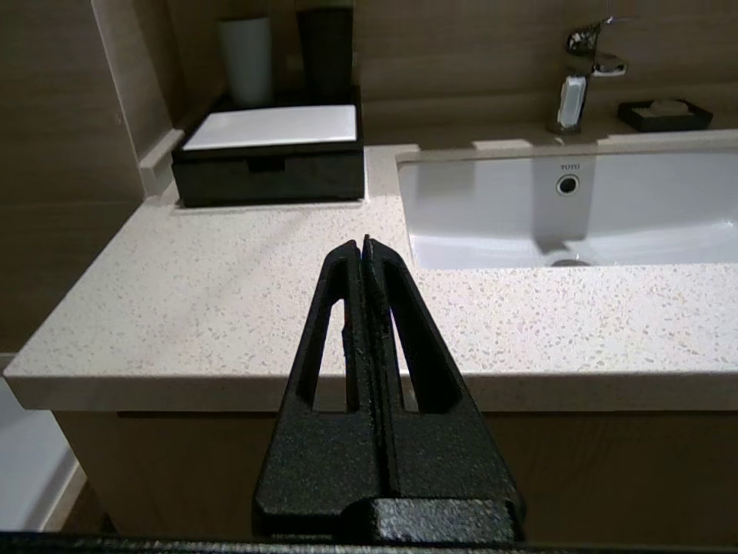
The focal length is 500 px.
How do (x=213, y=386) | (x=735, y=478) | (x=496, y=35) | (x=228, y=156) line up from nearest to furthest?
(x=213, y=386) → (x=735, y=478) → (x=228, y=156) → (x=496, y=35)

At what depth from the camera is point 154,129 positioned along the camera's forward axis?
2.071 feet

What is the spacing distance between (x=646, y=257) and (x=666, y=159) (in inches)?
5.28

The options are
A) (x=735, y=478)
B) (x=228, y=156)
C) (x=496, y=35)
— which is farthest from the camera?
(x=496, y=35)

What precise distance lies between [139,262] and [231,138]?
189 mm

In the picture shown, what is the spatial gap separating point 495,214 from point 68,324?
0.579 meters

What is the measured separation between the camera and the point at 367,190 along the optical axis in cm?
61.0

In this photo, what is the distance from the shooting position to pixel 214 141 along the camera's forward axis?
562 mm

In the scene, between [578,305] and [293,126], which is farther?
[293,126]

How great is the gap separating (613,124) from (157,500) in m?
0.783

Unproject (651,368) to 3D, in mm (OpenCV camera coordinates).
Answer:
(188, 61, 354)

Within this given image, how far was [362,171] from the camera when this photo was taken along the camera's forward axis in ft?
1.852

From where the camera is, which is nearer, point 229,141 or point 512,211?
point 229,141

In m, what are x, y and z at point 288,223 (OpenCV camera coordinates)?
(-0.088, -0.057, 0.539)

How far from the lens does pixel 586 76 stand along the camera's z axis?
700 millimetres

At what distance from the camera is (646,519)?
0.480 metres

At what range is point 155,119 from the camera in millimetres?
633

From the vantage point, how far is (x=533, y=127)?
0.784 m

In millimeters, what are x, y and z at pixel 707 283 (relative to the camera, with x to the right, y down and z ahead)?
(274, 6, 435)

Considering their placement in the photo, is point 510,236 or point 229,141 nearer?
point 229,141

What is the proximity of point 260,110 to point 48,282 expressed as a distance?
1.266 ft

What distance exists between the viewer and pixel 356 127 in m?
0.600

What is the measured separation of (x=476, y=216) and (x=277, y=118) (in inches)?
12.59
